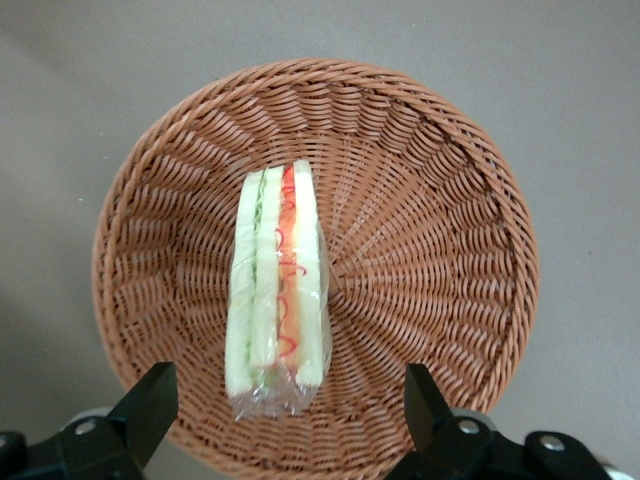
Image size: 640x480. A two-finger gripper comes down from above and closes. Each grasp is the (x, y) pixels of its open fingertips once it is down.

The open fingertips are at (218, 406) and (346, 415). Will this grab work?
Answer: No

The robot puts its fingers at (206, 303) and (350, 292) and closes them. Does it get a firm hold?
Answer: Yes

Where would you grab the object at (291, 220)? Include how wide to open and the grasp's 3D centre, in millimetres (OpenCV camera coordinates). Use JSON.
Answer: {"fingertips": [[212, 278], [343, 264]], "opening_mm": 74, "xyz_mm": [-25, 15, 218]}

